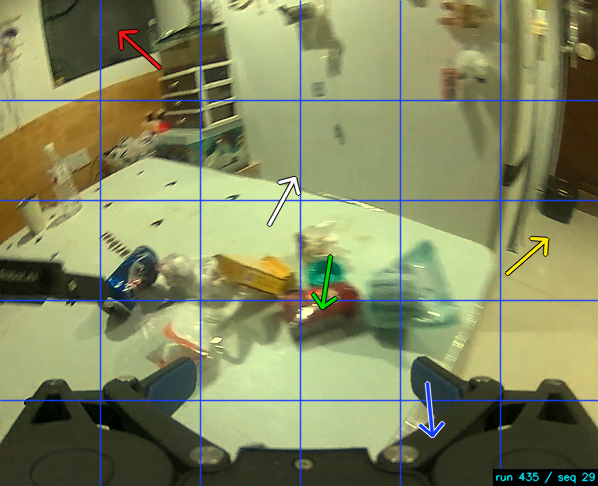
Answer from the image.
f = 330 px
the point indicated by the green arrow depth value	355 mm.
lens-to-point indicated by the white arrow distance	1463 mm.
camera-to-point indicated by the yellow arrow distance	1649 mm.
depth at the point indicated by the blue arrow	57 mm.
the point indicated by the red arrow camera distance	1402 mm.
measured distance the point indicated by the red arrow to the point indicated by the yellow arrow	2813 mm.
